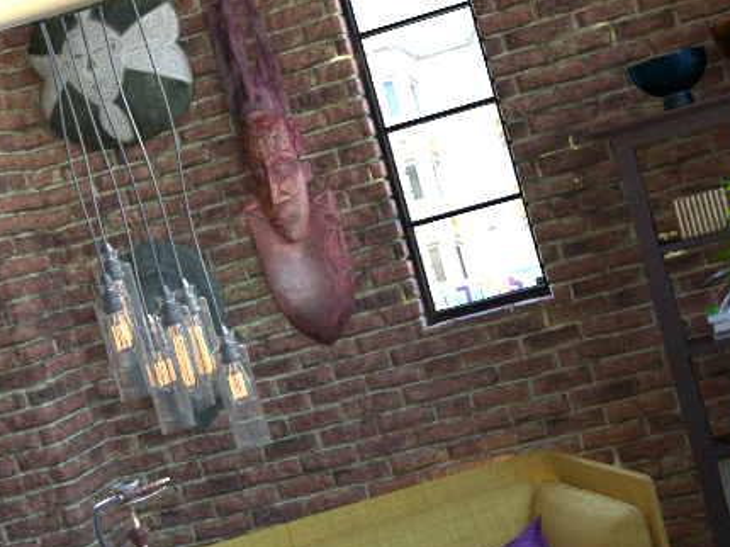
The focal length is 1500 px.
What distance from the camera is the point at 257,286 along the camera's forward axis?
479cm

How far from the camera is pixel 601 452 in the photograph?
4.60 metres

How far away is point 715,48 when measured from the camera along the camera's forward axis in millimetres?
4392

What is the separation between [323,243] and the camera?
4669 mm

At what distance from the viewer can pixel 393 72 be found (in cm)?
475

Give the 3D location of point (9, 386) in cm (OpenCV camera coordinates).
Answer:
(-109, 35, 462)

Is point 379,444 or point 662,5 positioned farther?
point 379,444

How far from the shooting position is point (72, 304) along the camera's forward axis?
4.94 meters

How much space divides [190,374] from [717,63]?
2.07 m

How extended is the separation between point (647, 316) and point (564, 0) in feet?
3.24

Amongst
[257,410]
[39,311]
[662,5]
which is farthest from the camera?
[39,311]

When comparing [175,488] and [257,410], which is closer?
[257,410]

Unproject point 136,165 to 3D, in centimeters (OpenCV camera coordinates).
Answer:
(-73, -35, 484)

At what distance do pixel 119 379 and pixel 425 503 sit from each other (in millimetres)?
1724

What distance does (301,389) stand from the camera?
4.80 meters

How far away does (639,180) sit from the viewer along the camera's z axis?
4.15 m

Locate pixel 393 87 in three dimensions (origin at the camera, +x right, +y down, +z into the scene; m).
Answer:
(0.09, -0.59, 4.75)

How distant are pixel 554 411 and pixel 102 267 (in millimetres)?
1915

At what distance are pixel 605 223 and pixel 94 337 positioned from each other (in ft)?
5.59

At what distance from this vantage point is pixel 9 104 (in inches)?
192

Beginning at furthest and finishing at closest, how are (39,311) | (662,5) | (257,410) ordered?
(39,311)
(662,5)
(257,410)

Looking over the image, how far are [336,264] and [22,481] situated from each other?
46.2 inches

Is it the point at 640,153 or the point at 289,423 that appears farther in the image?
the point at 289,423
